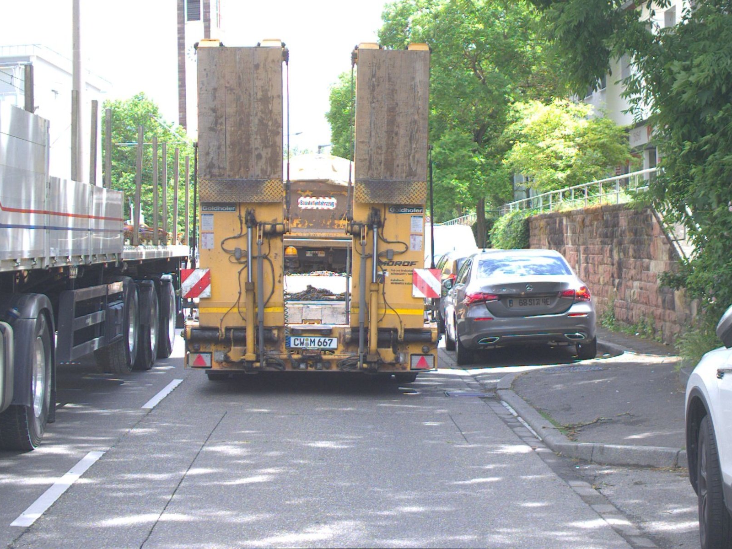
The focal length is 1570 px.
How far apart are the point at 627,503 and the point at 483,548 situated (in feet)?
5.46

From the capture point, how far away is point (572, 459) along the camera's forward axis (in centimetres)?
1139

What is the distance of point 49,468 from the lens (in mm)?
10750

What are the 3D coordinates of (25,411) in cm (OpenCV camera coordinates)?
(-243, 98, 1120)

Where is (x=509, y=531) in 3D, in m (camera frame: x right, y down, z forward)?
(0.78, 1.38, 8.47)

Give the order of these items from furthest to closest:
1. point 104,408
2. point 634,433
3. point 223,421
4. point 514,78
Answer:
point 514,78
point 104,408
point 223,421
point 634,433

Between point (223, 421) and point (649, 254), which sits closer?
point (223, 421)

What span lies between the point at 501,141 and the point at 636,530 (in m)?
38.6

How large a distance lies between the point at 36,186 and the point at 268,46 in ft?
15.4

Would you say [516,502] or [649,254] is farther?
[649,254]

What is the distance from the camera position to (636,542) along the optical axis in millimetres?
8251

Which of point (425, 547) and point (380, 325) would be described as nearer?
point (425, 547)

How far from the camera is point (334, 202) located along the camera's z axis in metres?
26.3

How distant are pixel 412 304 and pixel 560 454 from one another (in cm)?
379

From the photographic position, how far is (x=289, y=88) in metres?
14.9

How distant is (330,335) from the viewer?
15.3 m

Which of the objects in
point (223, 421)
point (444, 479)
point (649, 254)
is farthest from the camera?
point (649, 254)

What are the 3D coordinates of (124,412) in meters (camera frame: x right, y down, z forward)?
(-2.22, 1.26, 14.40)

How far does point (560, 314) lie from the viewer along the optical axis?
1930cm

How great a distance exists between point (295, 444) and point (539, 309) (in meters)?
7.69

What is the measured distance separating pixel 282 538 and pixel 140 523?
879 mm

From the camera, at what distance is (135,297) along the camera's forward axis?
16.5 m

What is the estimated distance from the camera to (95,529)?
8449mm
